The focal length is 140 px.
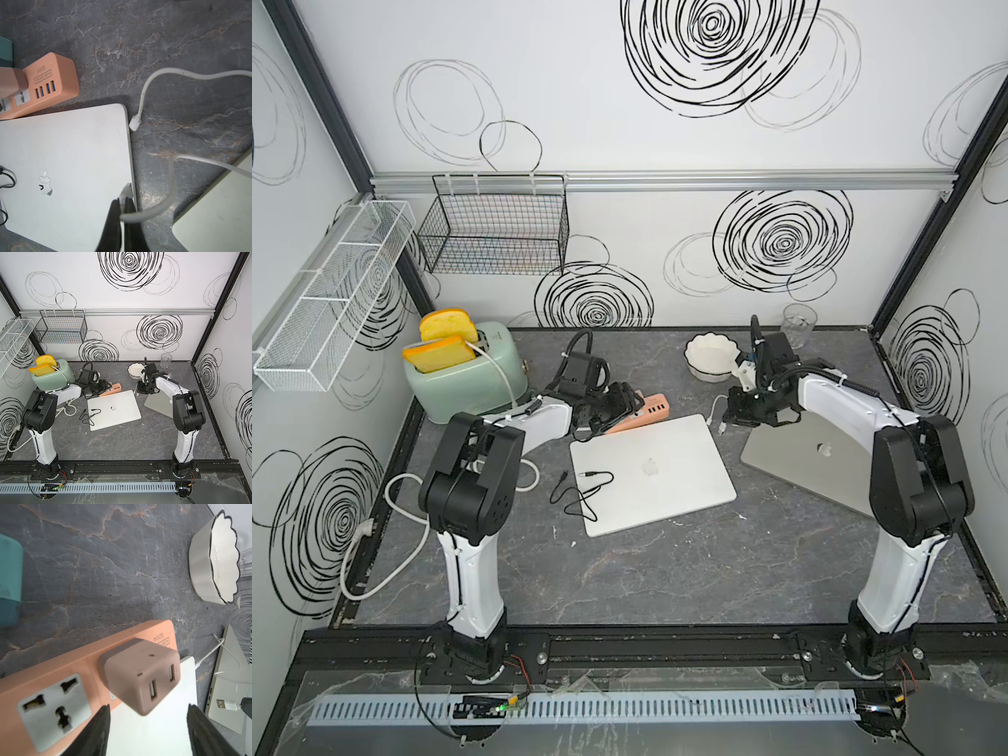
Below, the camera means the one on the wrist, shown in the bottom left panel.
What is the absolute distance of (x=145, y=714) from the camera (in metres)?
0.08

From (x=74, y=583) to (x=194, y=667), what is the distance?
0.21 m

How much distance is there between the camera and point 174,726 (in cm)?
19.3

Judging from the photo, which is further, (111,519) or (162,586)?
(162,586)

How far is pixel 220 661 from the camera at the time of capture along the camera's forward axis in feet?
0.95

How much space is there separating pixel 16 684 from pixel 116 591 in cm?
10.4

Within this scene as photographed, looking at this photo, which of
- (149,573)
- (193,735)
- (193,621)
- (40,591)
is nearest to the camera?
(193,735)

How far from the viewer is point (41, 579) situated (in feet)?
0.38

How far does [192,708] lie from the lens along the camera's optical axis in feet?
0.27

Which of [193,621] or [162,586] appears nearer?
[162,586]

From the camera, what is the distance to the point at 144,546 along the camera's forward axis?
173 mm

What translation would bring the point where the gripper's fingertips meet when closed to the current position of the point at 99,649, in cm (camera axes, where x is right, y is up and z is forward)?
(-3.5, 3.7, 1.8)

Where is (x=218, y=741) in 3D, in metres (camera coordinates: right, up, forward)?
(0.041, -0.046, 0.056)

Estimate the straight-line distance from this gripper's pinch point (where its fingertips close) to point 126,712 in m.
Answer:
0.06

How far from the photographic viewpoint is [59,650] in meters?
0.12

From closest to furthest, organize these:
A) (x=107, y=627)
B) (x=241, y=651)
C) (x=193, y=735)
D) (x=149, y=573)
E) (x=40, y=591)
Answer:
(x=193, y=735) → (x=40, y=591) → (x=107, y=627) → (x=149, y=573) → (x=241, y=651)

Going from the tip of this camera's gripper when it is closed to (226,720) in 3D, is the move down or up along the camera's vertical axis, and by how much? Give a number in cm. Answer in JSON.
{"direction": "down", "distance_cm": 16.4}

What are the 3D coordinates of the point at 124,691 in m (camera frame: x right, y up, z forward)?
(0.000, -0.034, 0.084)

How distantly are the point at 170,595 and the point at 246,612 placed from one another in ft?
1.47

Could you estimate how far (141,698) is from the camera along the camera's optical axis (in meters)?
0.07

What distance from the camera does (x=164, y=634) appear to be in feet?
0.50

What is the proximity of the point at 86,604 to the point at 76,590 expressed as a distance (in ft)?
0.04

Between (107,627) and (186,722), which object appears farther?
(186,722)

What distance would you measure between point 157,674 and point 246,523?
19.40 inches

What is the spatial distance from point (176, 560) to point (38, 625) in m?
0.20

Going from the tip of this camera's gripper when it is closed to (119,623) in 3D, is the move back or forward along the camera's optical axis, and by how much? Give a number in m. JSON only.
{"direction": "forward", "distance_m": 0.062}

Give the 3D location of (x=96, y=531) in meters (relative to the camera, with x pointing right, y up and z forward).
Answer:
(-0.026, 0.087, 0.139)
